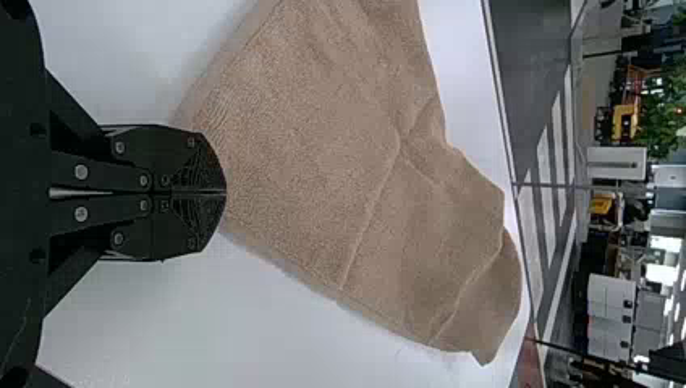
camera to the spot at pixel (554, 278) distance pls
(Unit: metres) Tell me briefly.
The range from the camera to the spot at pixel (554, 278) is 5.666 metres.

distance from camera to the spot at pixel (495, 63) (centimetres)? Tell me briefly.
The distance from the camera to the spot at pixel (495, 63) is 294.9 centimetres.

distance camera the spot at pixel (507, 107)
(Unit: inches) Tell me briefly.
From the viewpoint of this photo, the spot at pixel (507, 107) is 128.3 inches away.

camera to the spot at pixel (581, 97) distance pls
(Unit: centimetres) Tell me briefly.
Looking through the camera, the spot at pixel (581, 97) is about 647.7 centimetres away.

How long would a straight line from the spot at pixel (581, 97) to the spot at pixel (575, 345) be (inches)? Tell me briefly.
Straight-line distance, the spot at pixel (581, 97) to the spot at pixel (575, 345): 193.8 inches.

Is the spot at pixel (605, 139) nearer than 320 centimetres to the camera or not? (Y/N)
N

